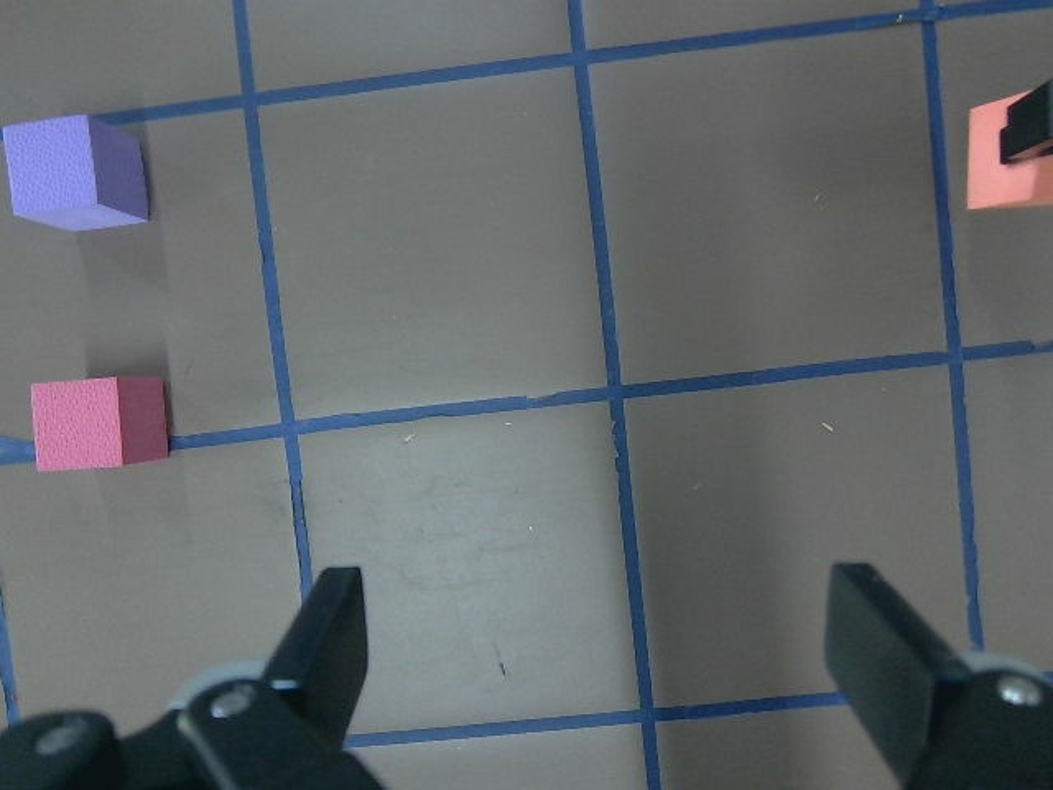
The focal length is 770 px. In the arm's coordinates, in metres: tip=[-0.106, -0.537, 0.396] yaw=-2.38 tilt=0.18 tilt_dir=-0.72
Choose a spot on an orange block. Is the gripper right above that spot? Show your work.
Orange block: at (999, 185)
Where the gripper would land: (579, 434)
Offset right in the image: about 0.227 m
Offset up in the image: about 0.141 m
Image right, in the arm's axes = (cos(yaw), sin(yaw)) = (cos(-2.38), sin(-2.38)) = (-0.724, -0.690)
Image up, in the arm's axes = (-sin(yaw), cos(yaw)) = (0.690, -0.724)
Move = offset right * image right + offset up * image up = 0.227 * (-0.724, -0.690) + 0.141 * (0.690, -0.724) = (-0.067, -0.259) m
Target = tip + move = (-0.106, -0.537) + (-0.067, -0.259) = (-0.173, -0.796) m
Length of the move = sqrt((-0.067)^2 + (-0.259)^2) = 0.268 m
Lined up (within 0.02 m)? 0.268 >= 0.02, so no
